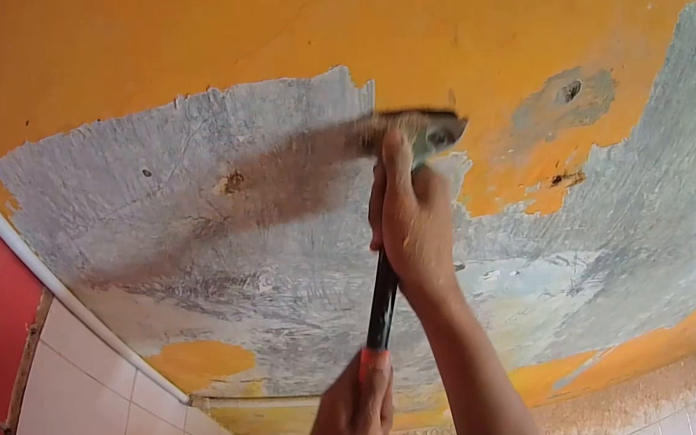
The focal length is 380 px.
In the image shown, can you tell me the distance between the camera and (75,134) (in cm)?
29.0

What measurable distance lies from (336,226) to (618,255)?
50.8 centimetres

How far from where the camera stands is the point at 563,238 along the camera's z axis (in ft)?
1.58

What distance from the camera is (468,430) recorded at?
1.006 feet

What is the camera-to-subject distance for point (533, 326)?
0.72m

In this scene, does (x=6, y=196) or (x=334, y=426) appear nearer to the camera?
(x=334, y=426)

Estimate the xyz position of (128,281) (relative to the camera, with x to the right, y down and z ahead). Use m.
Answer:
(-0.320, 0.086, 0.474)

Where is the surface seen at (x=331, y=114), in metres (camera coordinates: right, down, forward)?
(-0.013, -0.090, 0.319)

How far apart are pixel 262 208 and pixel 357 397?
0.22 metres

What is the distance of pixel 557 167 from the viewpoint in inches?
14.90

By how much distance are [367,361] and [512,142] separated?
0.832 ft

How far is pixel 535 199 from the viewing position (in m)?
0.42

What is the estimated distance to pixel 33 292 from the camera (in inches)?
15.80

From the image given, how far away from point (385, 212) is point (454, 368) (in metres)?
0.15

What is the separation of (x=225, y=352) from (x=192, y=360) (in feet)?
0.29

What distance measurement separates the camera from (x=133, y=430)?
0.59m

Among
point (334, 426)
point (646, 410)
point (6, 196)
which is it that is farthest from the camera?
point (646, 410)

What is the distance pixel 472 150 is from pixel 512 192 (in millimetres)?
91

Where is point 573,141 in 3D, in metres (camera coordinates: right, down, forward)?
(0.246, -0.090, 0.352)

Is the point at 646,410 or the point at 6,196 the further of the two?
the point at 646,410

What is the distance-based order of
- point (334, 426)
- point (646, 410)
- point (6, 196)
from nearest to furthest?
point (334, 426), point (6, 196), point (646, 410)

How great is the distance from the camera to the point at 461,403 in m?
0.31
